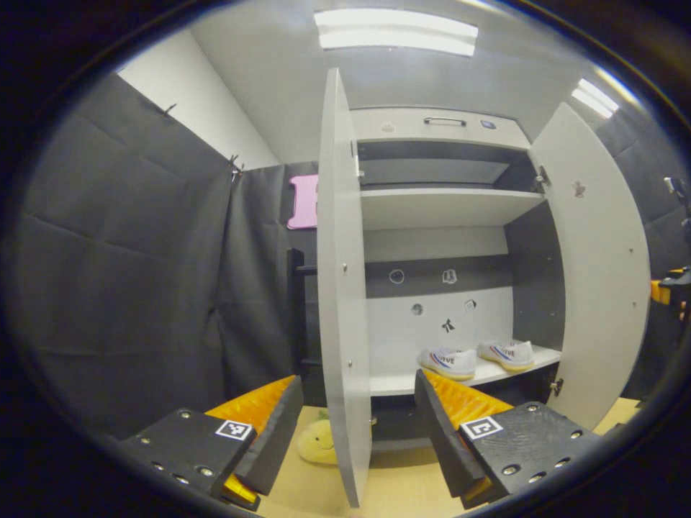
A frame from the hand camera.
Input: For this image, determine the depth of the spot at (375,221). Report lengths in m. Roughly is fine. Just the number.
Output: 0.71
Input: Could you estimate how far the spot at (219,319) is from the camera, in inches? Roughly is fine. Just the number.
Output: 46
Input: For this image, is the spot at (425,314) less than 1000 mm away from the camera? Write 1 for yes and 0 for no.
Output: 1
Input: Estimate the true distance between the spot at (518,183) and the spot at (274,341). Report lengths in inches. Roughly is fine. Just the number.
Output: 53
